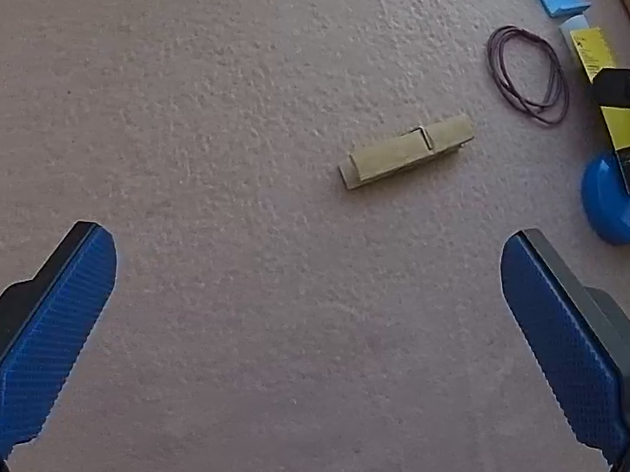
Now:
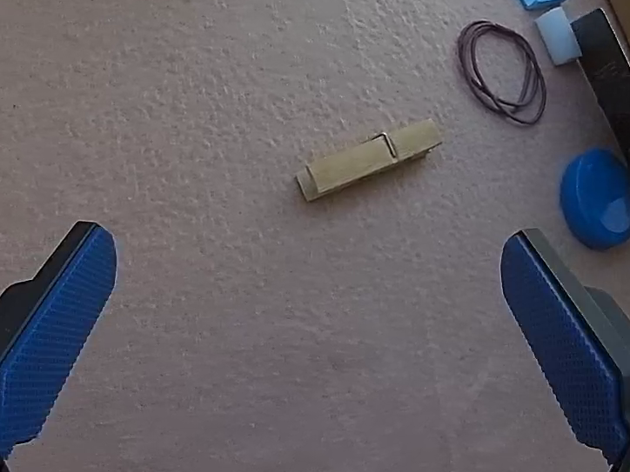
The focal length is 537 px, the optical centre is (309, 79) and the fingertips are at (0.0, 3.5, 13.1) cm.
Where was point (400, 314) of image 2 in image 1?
[433, 298]
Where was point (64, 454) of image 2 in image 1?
[105, 429]
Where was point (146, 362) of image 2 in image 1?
[193, 339]
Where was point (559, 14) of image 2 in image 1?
[580, 21]
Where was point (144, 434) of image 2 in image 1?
[187, 408]
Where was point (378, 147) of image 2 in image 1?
[415, 140]
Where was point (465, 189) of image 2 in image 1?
[494, 183]
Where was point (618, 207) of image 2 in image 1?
out of view
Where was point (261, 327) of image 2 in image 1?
[304, 307]
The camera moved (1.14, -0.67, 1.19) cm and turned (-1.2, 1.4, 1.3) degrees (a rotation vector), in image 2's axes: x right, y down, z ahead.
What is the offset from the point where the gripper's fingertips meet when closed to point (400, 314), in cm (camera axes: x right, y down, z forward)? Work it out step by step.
In image 1: (433, 298)
Lens distortion: significant, but it mostly cancels in the depth
With the camera's turn undone = (433, 298) rotated by (1.2, -1.4, -1.3) degrees = (423, 281)
Parallax in y = 281 - 314 = -33 px
Pixels from centre = 281 - 79 = 202 px
Depth = (focal length * move down - pixels from centre * move ahead) / parallax = (537 * (-0.67) - 202 * 1.19) / (-33) = (-359.79 - 240.38) / (-33) = -600.17 / (-33) = 18.2 cm
Right of the camera: about 3.3 cm
Down from the camera: about 8.6 cm
Offset = (right, down, depth) - fingertips = (3.3, 8.6, 18.2) - (0.0, 3.5, 13.1) = (3.3, 5.1, 5.1) cm
Between the fingers? no
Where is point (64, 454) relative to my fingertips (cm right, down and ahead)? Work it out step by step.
In image 1: (105, 429)
Lens distortion: too large to triangulate
Estimated depth: about 12.3 cm
Right of the camera: about -7.6 cm
Down from the camera: about 11.6 cm
Offset = (right, down, depth) - fingertips = (-7.6, 11.6, 12.3) - (0.0, 3.5, 13.1) = (-7.6, 8.1, -0.8) cm
Between the fingers? no
